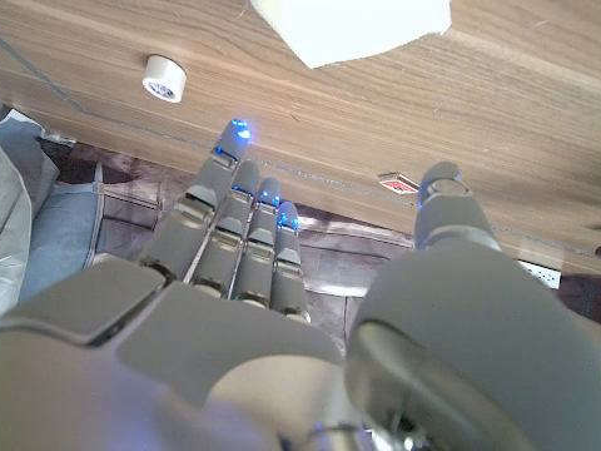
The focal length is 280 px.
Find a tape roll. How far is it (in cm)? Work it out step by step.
Location: (164, 75)
Endpoints: (159, 97), (170, 60)
Size in the image = √((170 - 159)² + (97 - 60)²) = 39 px
Physical size ≈ 4.1 cm
Depth = focal length · physical size / size in the image = 280 · 4.1 / 39 = 29.4 cm
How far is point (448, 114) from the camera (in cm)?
26.6
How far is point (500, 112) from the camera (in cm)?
24.6
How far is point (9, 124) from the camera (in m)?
0.63
